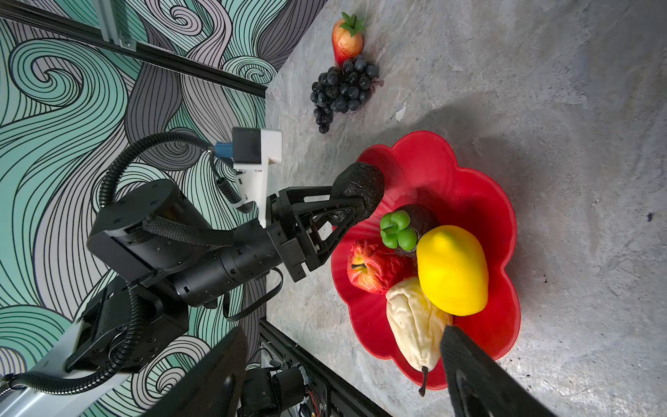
Input: the depth at the point at (534, 141) in cm? Roughly is fine.
Output: It's about 21 cm away.
Input: How far back from the lens is the point at (450, 187) in cm? Roughly is fine.
Output: Looks like 26 cm.
Input: What distance separates the point at (338, 305) from the camera in cm? Roughly is fine.
Output: Around 43 cm.
